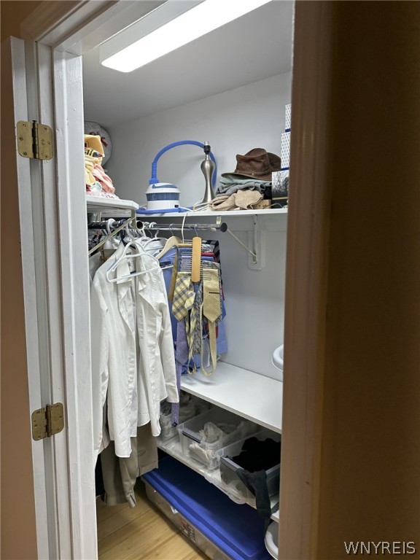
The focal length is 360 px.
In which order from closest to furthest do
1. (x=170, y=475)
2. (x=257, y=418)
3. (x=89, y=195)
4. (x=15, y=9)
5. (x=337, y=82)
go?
(x=337, y=82) → (x=15, y=9) → (x=89, y=195) → (x=257, y=418) → (x=170, y=475)

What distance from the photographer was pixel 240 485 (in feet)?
5.21

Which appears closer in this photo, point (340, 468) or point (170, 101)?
point (340, 468)

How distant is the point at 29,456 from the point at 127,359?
0.57 m

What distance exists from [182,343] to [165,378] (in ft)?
0.69

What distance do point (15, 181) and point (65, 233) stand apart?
17 centimetres

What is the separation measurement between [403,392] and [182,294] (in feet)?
4.72

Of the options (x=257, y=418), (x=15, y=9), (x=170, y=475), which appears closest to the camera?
(x=15, y=9)

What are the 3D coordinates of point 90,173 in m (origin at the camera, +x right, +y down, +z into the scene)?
(-0.43, -0.38, 1.27)

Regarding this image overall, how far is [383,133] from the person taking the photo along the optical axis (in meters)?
0.39

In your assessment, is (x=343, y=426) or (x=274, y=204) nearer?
(x=343, y=426)

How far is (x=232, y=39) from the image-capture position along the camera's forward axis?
139cm

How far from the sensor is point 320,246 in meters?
0.40

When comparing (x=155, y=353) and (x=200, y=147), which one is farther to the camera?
(x=200, y=147)

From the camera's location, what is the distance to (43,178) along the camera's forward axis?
90 cm

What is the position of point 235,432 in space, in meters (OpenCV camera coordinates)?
(0.13, 0.79, 1.85)

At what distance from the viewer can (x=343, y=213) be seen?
40 cm

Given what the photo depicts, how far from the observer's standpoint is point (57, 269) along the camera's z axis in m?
0.95

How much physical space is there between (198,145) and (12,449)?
1649 millimetres

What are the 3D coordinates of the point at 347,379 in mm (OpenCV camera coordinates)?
(159, 115, 413)

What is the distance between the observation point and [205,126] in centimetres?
207

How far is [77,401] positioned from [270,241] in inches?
47.3

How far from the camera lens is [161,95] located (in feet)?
6.59
